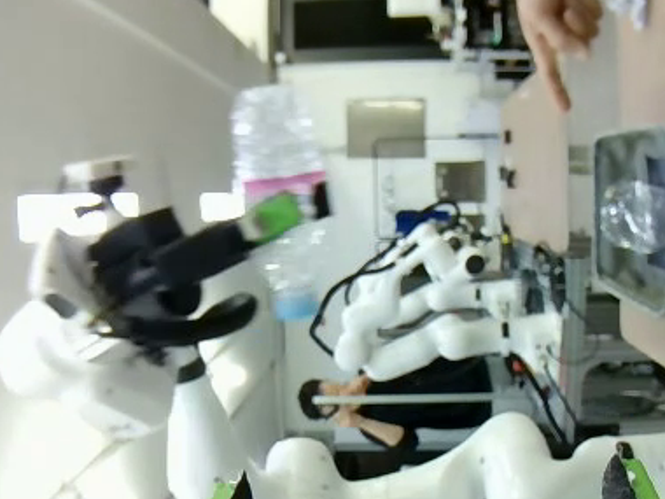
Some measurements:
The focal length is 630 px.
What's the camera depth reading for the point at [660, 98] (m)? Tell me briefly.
Looks like 0.81 m.

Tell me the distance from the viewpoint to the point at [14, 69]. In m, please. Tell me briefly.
Looks like 2.18 m.

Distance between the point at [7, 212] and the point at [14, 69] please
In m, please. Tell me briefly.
~0.55 m

